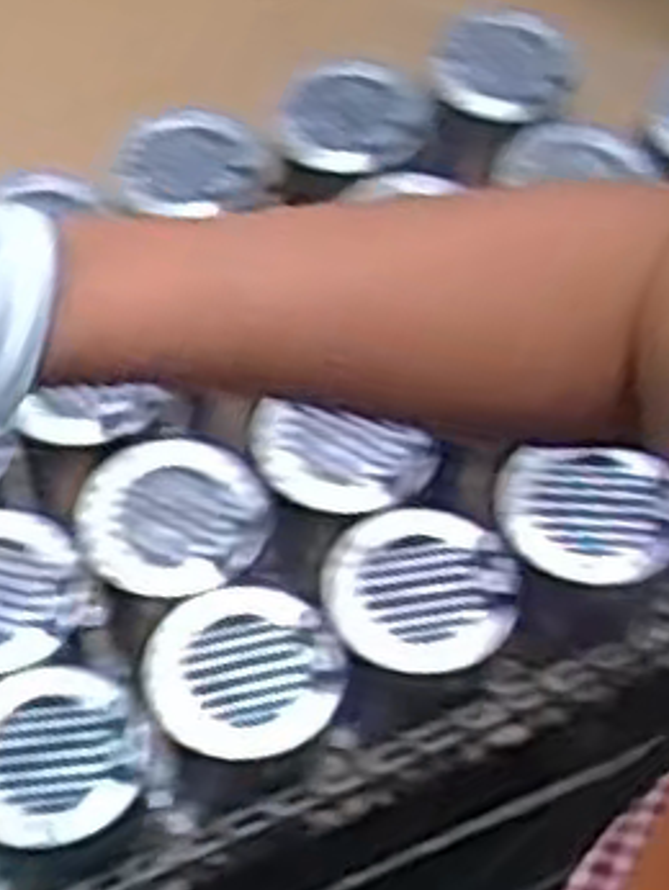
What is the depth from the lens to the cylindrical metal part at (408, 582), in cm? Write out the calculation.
Edges: (320, 591), (519, 591)
Real span across the view ≈ 9.8 cm
Span in the image = 519 - 320 = 199 px
Focal length ≈ 1700 px
Distance = focal length × real span / span in the image = 1700 × 9.8 / 199 = 83.7 cm
